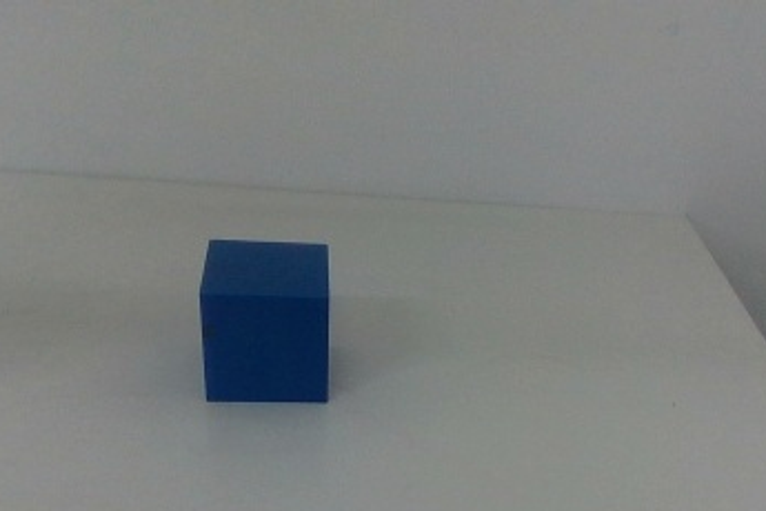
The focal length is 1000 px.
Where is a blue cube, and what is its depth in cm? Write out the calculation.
Location: (267, 276)
Opposite edges: (203, 321), (327, 321)
Size in the image = 327 - 203 = 124 px
Physical size ≈ 5.0 cm
Distance from the camera = focal length · physical size / size in the image = 1000 · 5.0 / 124 = 40.3 cm
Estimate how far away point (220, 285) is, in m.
0.409
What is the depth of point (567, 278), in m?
0.574
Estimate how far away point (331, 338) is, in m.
0.486
